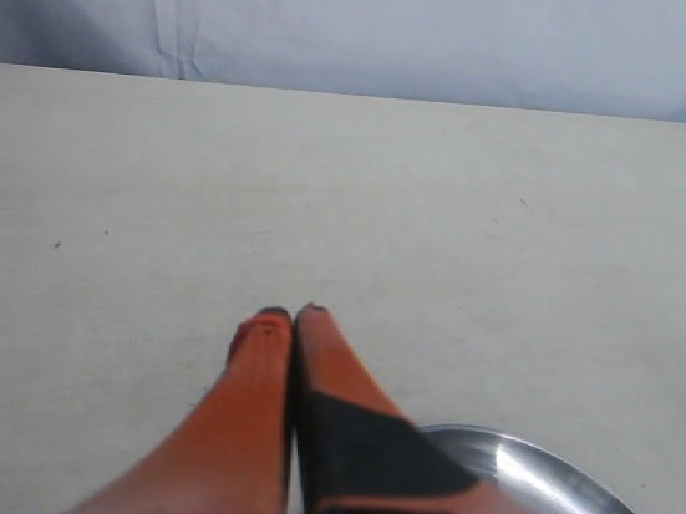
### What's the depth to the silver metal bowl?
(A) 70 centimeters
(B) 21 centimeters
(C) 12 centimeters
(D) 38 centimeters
(D)

